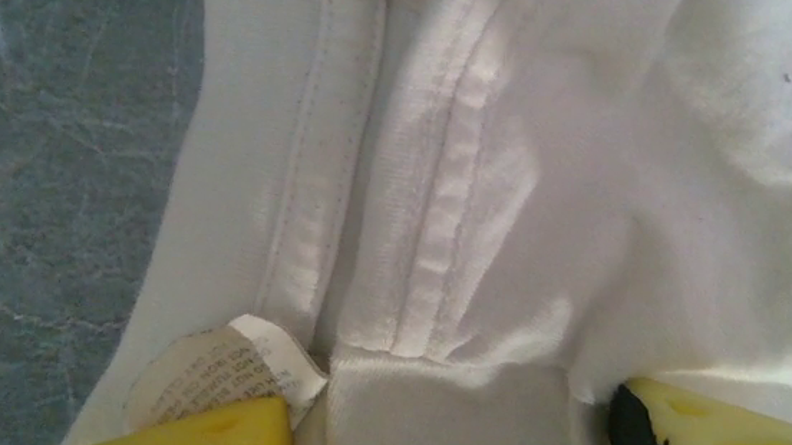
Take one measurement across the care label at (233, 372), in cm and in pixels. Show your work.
Actual span ≈ 2.8 cm
Opposite edges: (141, 375), (320, 370)
Span in pixels = √((320 − 141)² + (375 − 370)²) = 179 px
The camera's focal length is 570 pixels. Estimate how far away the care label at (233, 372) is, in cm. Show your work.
Depth = focal length × actual span / span in pixels = 570 × 2.8 / 179 = 8.9 cm
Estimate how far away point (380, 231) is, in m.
0.087
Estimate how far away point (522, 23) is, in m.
0.085
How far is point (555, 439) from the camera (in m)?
0.094
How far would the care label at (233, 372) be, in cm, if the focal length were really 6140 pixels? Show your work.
Depth = focal length × actual span / span in pixels = 6140 × 2.8 / 179 = 96.0 cm
